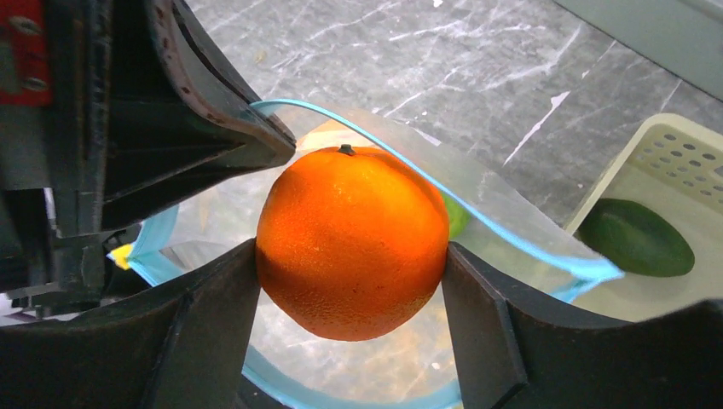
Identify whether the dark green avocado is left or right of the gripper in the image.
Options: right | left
right

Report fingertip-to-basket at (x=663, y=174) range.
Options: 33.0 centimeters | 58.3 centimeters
33.0 centimeters

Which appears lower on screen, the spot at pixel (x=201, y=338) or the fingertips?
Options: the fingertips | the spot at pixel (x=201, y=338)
the spot at pixel (x=201, y=338)

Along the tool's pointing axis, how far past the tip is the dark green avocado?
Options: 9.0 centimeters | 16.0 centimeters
9.0 centimeters

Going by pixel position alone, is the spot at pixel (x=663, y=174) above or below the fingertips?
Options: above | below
above

